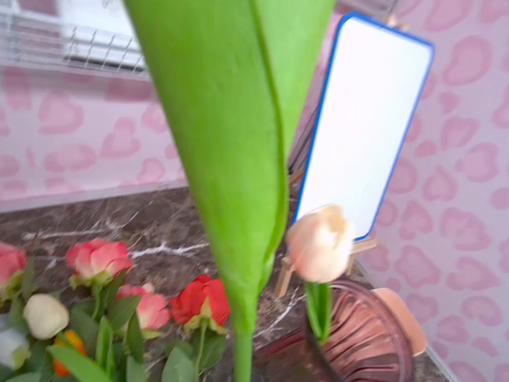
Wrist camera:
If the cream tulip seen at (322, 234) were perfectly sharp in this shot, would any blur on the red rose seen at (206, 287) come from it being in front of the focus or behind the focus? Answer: Behind the focus
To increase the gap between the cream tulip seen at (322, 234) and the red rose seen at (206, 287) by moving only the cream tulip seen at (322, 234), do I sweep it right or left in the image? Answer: Right
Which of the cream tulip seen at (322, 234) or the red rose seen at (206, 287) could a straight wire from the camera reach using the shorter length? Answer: The cream tulip
